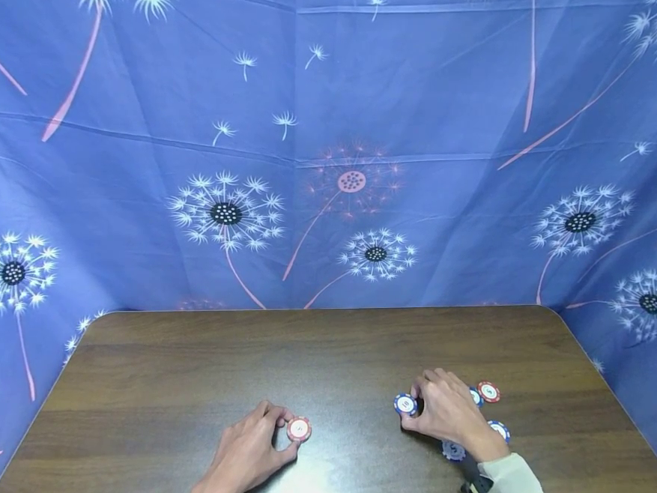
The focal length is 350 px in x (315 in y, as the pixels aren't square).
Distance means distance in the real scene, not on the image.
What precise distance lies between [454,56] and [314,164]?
226 millimetres

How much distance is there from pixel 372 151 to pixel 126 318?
0.629 m

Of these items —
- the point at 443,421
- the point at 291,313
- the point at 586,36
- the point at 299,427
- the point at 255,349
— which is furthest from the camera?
the point at 291,313

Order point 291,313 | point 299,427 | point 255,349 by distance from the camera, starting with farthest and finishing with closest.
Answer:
1. point 291,313
2. point 255,349
3. point 299,427

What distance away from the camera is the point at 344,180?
1.728 ft

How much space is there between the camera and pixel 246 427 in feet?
1.665

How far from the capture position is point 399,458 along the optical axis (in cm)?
55.1

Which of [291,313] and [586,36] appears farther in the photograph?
[291,313]

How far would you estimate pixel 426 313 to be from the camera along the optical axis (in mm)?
784

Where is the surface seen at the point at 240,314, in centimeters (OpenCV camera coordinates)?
(-18.9, 16.1, 75.0)

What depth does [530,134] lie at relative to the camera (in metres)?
0.478

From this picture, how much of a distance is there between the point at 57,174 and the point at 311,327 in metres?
0.522

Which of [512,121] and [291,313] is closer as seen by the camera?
[512,121]

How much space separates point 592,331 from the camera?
2.537 ft

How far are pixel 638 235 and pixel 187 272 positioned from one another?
0.864 meters

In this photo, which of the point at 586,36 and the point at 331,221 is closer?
the point at 586,36

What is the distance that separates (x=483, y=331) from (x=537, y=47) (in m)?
0.586

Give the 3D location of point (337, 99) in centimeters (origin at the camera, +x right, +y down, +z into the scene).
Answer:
(1.2, -20.4, 43.2)

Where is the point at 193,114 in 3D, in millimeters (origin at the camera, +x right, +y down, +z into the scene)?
(-172, -187, 442)

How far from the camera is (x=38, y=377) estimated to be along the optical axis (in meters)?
0.597

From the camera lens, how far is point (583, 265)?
0.723 meters

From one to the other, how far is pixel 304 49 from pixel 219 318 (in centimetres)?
58.2

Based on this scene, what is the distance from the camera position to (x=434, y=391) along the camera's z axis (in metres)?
0.548
